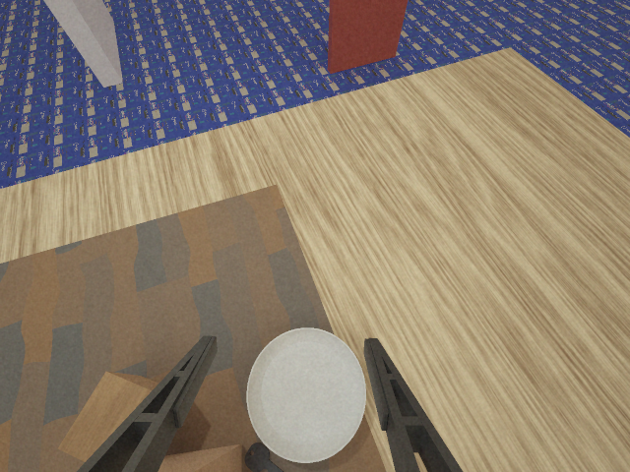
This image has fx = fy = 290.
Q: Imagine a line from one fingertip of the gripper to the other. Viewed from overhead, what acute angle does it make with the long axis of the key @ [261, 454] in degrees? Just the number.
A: 32
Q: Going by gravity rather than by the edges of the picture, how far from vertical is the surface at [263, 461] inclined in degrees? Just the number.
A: 87
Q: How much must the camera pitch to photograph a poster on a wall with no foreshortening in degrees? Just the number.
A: 61
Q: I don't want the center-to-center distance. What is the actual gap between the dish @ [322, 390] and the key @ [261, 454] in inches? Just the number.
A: 0.5
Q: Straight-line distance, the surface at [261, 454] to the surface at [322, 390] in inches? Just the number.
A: 3.2
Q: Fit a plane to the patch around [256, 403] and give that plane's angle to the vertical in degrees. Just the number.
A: 41
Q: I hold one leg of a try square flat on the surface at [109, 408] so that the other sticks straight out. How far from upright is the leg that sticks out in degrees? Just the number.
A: 0
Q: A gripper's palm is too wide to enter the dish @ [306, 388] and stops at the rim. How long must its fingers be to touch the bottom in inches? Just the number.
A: 0.6
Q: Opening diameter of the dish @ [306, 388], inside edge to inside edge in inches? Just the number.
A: 4.6
